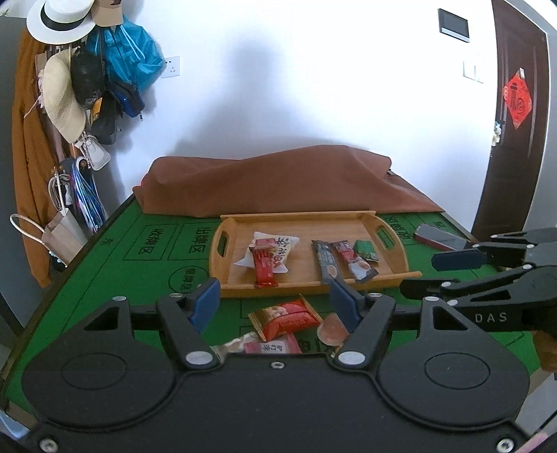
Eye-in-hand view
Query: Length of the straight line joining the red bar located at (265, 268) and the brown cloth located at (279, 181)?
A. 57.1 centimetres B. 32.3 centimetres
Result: B.
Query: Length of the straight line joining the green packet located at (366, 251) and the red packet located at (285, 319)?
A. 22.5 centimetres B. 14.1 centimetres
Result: A.
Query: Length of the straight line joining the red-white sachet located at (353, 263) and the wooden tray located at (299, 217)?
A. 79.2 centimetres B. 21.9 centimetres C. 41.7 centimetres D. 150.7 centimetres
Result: B.
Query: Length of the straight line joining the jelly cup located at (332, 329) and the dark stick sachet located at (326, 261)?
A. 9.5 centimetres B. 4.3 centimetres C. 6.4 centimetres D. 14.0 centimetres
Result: D.
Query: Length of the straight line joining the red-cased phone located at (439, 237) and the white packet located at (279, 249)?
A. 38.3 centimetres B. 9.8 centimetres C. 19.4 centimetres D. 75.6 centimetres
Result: A.
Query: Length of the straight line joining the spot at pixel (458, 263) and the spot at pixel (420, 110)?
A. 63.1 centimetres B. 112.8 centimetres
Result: B.
